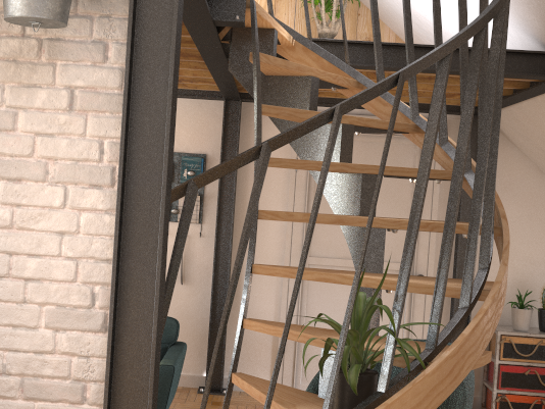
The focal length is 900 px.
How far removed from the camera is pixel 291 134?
280 centimetres

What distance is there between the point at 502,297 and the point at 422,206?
2.08 feet

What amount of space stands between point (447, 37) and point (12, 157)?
426 centimetres

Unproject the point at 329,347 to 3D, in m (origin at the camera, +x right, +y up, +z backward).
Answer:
(0.21, -0.53, -3.36)

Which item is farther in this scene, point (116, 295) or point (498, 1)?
point (498, 1)

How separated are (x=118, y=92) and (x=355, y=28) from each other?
16.1ft

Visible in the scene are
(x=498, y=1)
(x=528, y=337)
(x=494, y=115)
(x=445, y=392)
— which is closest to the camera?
(x=445, y=392)

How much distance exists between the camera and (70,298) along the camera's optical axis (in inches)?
103

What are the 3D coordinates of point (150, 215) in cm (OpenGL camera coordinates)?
(-35, -3, -258)

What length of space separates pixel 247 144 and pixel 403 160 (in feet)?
4.14

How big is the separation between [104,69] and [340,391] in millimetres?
1333

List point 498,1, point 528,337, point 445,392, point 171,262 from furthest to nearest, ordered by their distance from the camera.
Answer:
point 528,337, point 498,1, point 445,392, point 171,262

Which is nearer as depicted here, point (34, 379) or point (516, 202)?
point (34, 379)

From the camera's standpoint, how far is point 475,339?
125 inches

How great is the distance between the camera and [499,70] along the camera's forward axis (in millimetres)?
3579

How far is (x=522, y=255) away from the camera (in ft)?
24.1

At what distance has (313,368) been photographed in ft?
24.2

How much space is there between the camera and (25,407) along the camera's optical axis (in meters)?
2.63

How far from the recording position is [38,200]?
2.62 metres

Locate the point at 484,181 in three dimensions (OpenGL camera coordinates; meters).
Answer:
(0.77, 0.09, -3.32)

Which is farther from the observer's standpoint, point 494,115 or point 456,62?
point 456,62

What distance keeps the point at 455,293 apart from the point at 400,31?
160 inches

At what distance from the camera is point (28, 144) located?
261 centimetres
